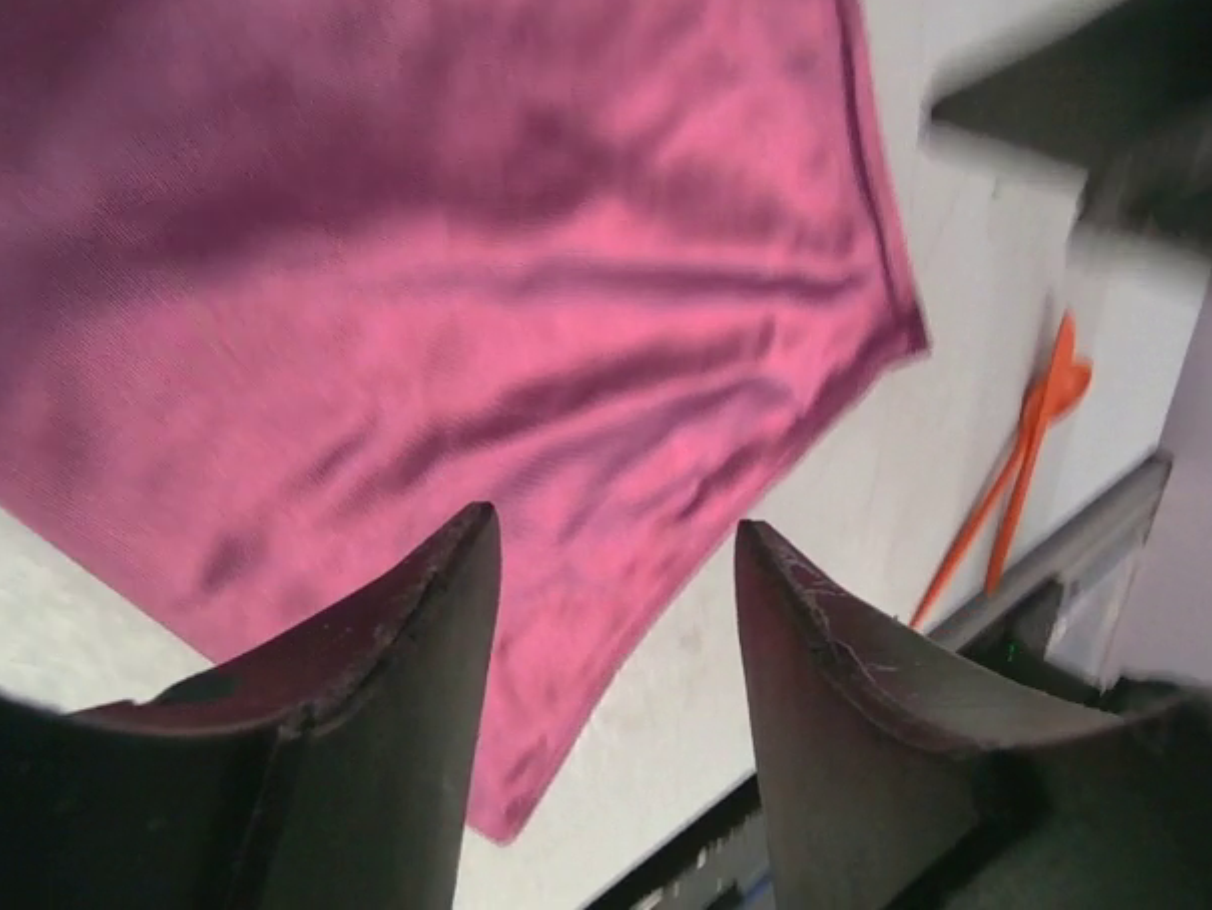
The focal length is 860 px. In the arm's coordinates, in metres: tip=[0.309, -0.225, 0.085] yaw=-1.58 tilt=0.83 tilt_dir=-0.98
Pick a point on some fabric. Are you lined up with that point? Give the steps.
Fabric: pixel (297, 243)
Spot straight below the gripper: (397, 404)
Gap right in the image ≈ -0.017 m
Gap up in the image ≈ 0.041 m
Image right, in the arm's axes = (cos(yaw), sin(yaw)) = (cos(-1.58), sin(-1.58)) = (-0.009, -1.000)
Image up, in the arm's axes = (-sin(yaw), cos(yaw)) = (1.000, -0.009)
Move = gap right × image right + gap up × image up = -0.017 × (-0.009, -1.000) + 0.041 × (1.000, -0.009) = (0.041, 0.017) m
Target = tip + move = (0.309, -0.225) + (0.041, 0.017) = (0.350, -0.208) m
Distance to move = √(0.041² + 0.017²) = 0.044 m
Lined up (within 0.02 m)? 0.044 ≥ 0.02, so no
